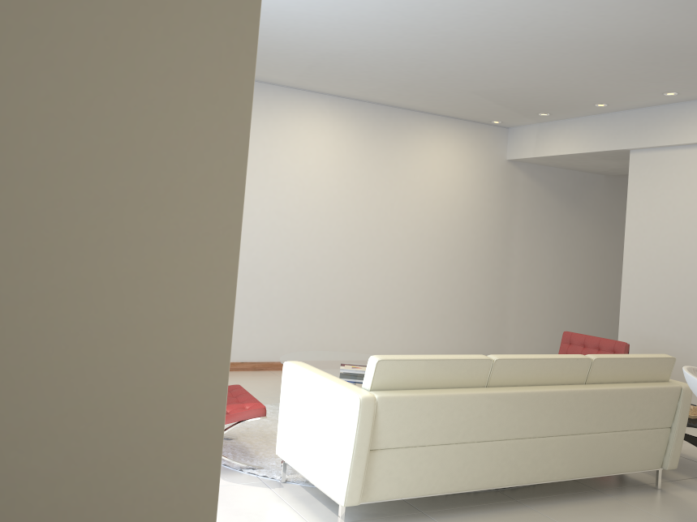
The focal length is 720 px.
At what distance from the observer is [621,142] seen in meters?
7.91

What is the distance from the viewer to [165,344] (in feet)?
5.36

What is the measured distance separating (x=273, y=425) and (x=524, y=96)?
429 centimetres

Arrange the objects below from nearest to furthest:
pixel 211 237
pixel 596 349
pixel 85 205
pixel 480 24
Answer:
pixel 85 205 → pixel 211 237 → pixel 480 24 → pixel 596 349

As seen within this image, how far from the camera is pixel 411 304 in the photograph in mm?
8966

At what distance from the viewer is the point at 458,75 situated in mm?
6870

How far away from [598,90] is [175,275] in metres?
6.34

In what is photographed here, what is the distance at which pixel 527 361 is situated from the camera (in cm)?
426

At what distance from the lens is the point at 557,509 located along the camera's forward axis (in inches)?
176

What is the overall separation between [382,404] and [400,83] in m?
4.47

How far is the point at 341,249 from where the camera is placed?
27.7ft

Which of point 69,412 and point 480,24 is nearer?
point 69,412

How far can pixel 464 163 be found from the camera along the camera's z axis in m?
9.22

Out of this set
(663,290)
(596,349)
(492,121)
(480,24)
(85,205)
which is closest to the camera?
(85,205)

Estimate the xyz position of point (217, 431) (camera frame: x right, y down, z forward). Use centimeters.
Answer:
(-31, 40, 170)

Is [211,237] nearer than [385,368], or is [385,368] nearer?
[211,237]

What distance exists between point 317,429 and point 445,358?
812 mm

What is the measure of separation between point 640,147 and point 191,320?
7092 millimetres

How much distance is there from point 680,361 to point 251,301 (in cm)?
446

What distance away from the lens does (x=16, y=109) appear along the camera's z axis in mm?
1449

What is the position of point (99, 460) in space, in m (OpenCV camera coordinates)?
(-0.54, 0.43, 1.58)

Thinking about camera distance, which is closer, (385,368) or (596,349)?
(385,368)

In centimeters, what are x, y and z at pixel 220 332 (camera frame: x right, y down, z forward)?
(-30, 17, 169)
